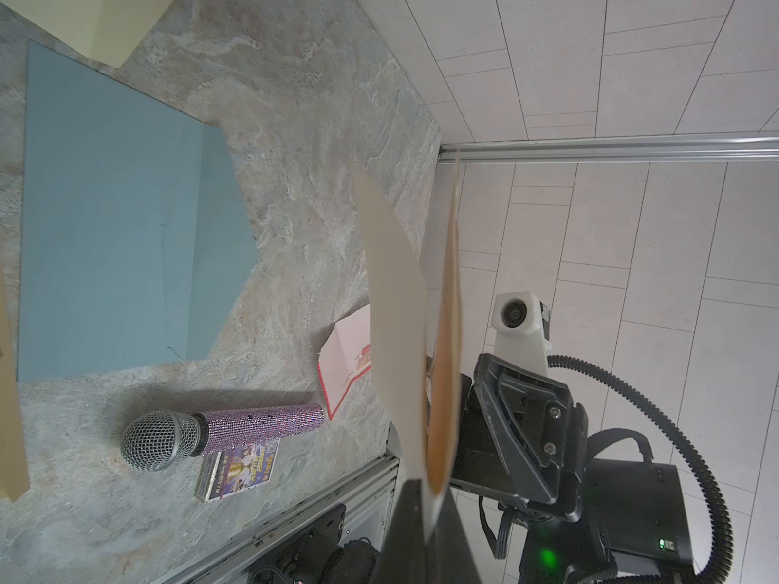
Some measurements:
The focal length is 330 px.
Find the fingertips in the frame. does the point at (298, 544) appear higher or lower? lower
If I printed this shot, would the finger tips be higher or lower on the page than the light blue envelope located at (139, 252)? lower
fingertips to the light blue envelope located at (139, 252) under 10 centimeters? nope
